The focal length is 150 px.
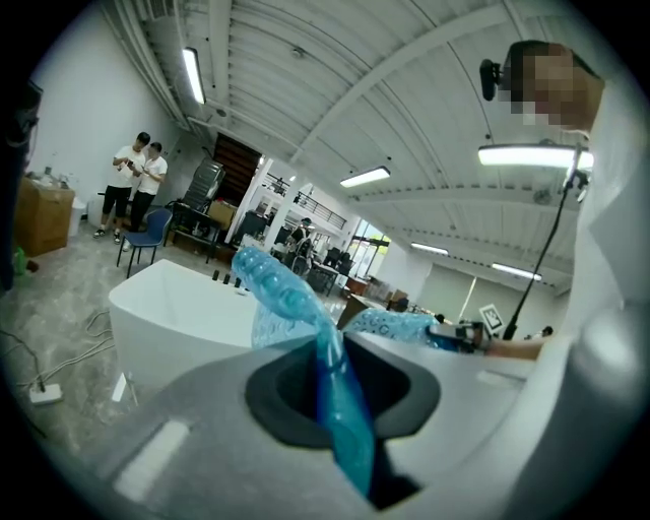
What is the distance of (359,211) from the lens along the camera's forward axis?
4.34m

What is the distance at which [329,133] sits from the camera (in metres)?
1.98

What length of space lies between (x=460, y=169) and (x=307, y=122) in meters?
2.28

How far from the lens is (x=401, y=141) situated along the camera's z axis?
157.4 centimetres

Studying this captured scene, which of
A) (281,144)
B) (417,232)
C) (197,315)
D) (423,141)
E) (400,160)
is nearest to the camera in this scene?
(197,315)

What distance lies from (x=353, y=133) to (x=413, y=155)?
2.905 ft

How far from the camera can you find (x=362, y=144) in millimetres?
1962

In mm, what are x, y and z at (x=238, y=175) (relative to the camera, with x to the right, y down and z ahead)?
(-2607, -2344, 3596)

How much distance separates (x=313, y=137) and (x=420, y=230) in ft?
11.88

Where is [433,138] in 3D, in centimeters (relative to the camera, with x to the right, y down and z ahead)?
(116.1, -137.5, 128.9)

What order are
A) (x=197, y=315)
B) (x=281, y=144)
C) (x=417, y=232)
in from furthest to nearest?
(x=417, y=232)
(x=281, y=144)
(x=197, y=315)

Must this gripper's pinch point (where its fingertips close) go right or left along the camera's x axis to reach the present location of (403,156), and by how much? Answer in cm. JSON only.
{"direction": "right", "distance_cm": 101.5}

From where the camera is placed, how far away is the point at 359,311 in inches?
78.51

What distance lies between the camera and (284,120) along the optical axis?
195.0cm

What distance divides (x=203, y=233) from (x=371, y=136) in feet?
12.29

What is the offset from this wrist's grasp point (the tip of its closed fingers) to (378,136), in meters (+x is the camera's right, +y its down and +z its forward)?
(0.612, -1.676, 1.560)

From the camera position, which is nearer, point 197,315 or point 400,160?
point 197,315

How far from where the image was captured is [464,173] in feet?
4.80

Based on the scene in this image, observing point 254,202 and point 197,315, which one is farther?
point 254,202

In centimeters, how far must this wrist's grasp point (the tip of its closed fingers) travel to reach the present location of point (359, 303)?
203.7

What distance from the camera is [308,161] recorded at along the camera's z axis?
3.09 m

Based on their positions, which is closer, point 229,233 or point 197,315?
point 197,315

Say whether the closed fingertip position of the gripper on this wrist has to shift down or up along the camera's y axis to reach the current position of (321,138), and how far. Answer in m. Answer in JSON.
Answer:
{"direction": "up", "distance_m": 2.042}

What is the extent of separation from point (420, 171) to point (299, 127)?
2.06 meters

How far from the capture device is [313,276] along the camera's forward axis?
417.5 centimetres

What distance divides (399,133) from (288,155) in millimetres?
2533

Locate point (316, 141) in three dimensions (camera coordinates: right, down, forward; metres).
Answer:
(-0.260, -2.030, 2.271)
